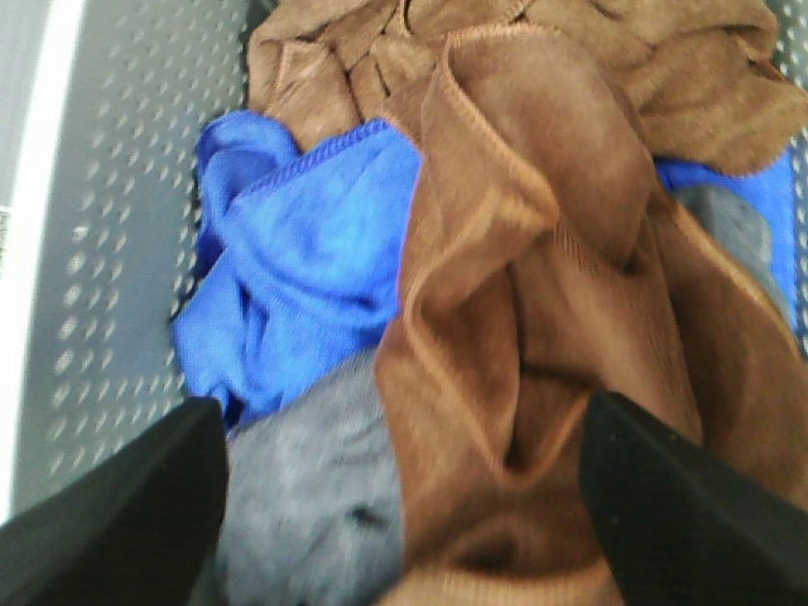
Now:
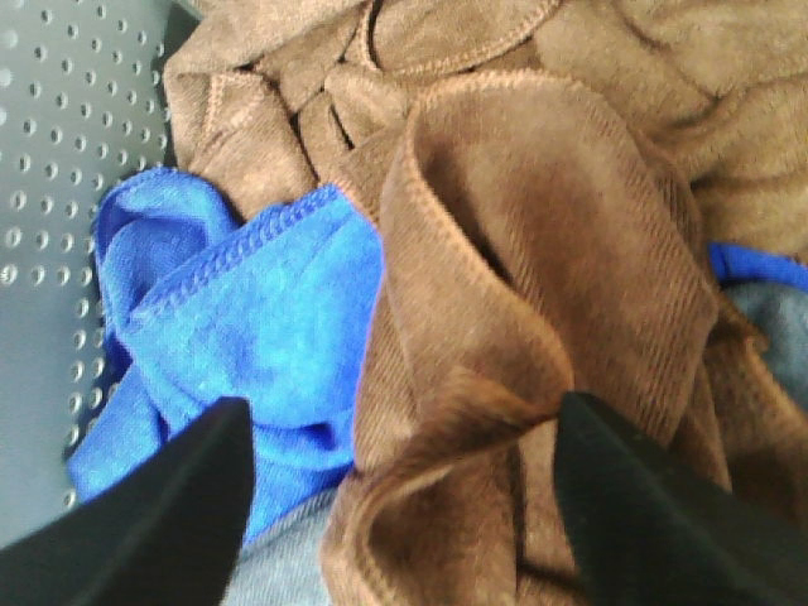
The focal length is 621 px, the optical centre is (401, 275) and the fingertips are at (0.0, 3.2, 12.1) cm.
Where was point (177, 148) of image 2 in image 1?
[251, 103]
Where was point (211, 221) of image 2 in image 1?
[280, 153]
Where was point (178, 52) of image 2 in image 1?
[263, 24]
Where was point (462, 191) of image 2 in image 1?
[479, 102]
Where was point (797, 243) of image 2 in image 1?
[715, 148]
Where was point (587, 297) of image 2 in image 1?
[567, 171]
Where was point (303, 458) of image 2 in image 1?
[355, 319]
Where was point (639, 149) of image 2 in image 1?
[601, 75]
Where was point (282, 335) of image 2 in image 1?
[339, 227]
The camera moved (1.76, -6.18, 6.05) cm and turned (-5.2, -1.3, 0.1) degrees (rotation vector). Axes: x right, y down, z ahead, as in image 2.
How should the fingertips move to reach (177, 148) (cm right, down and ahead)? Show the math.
Match in image 1: (251, 103)
Lens distortion: small
Corrected for the turn = (251, 103) rotated by (5.2, 1.3, -0.1) degrees = (261, 42)
Shift in y = 42 - 148 = -106 px
Pixels from centre = 42 - 275 = -233 px
Depth = (focal length · move down - pixels from centre · move ahead) / shift = (621 · (-6.18) - (-233) · 6.05) / (-106) = (-3837.78 - (-1409.65)) / (-106) = -2428.13 / (-106) = 22.9 cm
Right of the camera = (x - centre x) · depth / focal length = (177 - 401) · 22.9 / 621 = -8.3 cm
Down from the camera = (y - centre y) · depth / focal length = (148 - 275) · 22.9 / 621 = -4.7 cm
Offset = (right, down, depth) - fingertips = (-8.3, -4.7, 22.9) - (0.0, 3.2, 12.1) = (-8.3, -7.9, 10.8) cm
Between the fingers? no
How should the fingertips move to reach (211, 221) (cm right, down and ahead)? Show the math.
Match in image 1: (280, 153)
Lens distortion: small
Corrected for the turn = (280, 153) rotated by (5.2, 1.3, -0.1) degrees = (292, 94)
Shift in y = 94 - 221 = -127 px
Pixels from centre = 94 - 275 = -181 px
Depth = (focal length · move down - pixels from centre · move ahead) / shift = (621 · (-6.18) - (-181) · 6.05) / (-127) = (-3837.78 - (-1095.05)) / (-127) = -2742.73 / (-127) = 21.6 cm
Right of the camera = (x - centre x) · depth / focal length = (211 - 401) · 21.6 / 621 = -6.6 cm
Down from the camera = (y - centre y) · depth / focal length = (221 - 275) · 21.6 / 621 = -1.9 cm
Offset = (right, down, depth) - fingertips = (-6.6, -1.9, 21.6) - (0.0, 3.2, 12.1) = (-6.6, -5.1, 9.5) cm
Between the fingers? no
